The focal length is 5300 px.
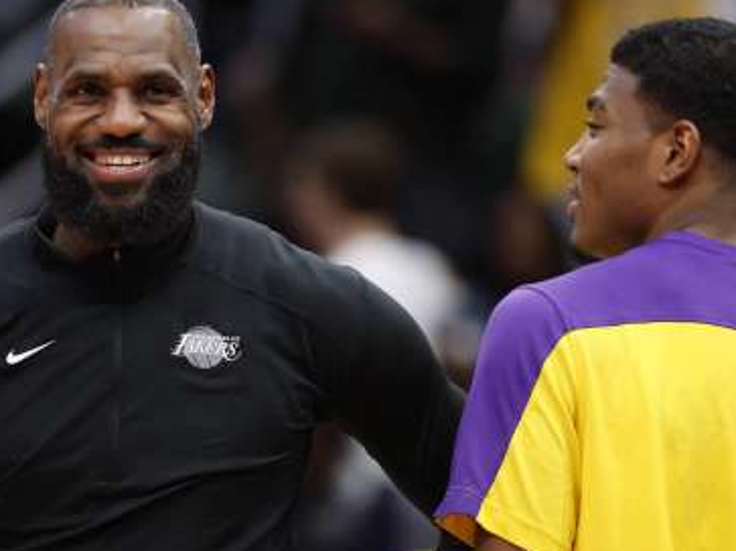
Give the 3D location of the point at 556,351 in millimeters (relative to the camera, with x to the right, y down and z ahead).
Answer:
(314, 127, 8820)

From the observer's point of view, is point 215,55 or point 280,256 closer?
point 280,256

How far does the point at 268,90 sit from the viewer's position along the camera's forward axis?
22394mm

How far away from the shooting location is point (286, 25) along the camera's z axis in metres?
23.9

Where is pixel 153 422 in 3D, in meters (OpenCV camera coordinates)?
(-0.37, 0.25, 9.05)

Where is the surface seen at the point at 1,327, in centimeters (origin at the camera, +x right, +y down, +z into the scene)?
(-63, 9, 910)

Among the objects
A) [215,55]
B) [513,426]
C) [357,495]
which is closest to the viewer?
[513,426]

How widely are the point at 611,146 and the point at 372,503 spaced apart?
741 cm

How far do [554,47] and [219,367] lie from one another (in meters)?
10.3

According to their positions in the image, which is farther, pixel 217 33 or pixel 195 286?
pixel 217 33

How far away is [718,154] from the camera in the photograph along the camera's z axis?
9.10 metres

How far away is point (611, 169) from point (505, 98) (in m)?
12.1

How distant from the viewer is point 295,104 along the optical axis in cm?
2207

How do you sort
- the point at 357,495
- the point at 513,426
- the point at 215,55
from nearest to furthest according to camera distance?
the point at 513,426 → the point at 357,495 → the point at 215,55

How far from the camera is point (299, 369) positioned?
9.29 meters

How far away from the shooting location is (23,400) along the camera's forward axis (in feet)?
29.6

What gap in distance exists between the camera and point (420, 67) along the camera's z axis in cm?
2121

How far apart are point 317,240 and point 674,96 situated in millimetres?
9697

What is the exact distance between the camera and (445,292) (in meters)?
18.1

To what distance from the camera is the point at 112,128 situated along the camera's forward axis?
9009 mm

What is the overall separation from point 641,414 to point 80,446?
99 cm

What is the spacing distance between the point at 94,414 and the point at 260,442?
0.30 meters
